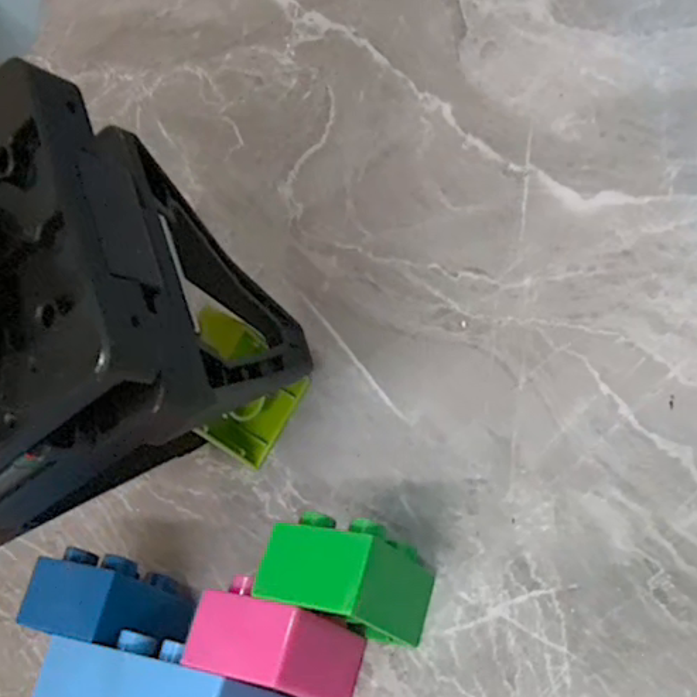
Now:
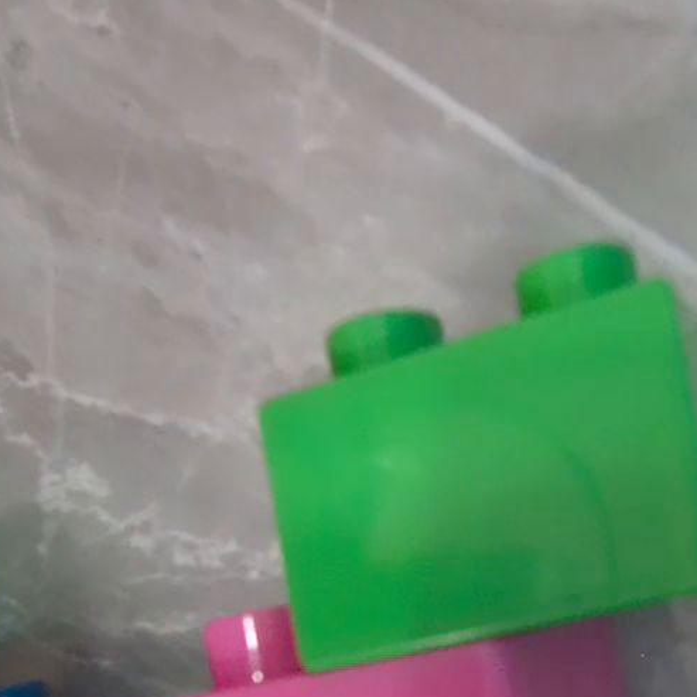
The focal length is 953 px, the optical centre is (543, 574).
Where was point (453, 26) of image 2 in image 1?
[349, 319]
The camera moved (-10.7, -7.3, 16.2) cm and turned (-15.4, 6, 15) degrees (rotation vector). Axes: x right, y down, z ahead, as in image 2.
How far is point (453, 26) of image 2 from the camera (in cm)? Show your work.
Same point in image 1: (349, 319)
Lens distortion: small, but non-square pixels can throw off triangulation
Depth ≈ 9.9 cm
